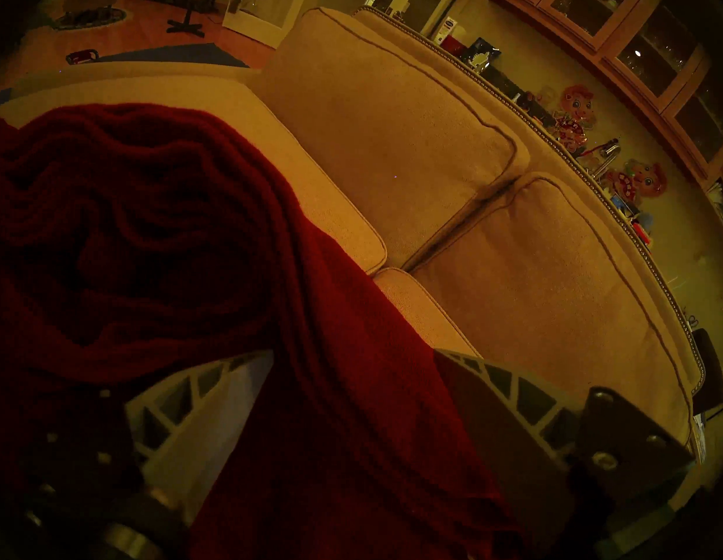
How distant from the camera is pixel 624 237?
1.703 feet

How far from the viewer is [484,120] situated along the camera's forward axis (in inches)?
18.60

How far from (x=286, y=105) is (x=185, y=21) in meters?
2.966

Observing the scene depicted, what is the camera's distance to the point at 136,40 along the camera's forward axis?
5.452 feet

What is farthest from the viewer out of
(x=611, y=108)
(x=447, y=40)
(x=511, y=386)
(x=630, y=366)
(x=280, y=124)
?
(x=447, y=40)

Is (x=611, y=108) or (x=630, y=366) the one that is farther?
(x=611, y=108)

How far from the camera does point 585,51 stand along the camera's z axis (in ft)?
3.635

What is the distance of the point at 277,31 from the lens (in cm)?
252.8

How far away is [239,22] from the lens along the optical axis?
2494 millimetres

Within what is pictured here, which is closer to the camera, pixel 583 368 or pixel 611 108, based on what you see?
pixel 583 368

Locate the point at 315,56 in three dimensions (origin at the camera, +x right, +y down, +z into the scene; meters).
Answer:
(-0.099, -0.482, 0.552)

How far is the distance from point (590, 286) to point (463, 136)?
324 mm

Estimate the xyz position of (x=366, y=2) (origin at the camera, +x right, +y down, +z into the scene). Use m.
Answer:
(0.066, -3.109, 2.655)

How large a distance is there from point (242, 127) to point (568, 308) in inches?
24.59

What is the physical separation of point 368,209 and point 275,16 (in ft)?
11.280

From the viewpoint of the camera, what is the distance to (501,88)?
158.4 cm

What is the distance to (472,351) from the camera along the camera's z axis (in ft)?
1.473

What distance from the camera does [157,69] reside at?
1.680 feet

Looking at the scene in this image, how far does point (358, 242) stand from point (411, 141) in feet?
0.688

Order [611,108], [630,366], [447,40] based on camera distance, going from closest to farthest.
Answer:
[630,366] → [611,108] → [447,40]

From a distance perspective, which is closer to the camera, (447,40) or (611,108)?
(611,108)

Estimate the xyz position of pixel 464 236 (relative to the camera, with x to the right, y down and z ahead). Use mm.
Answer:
(189, -80, 516)

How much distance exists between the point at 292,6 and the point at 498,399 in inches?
144.01
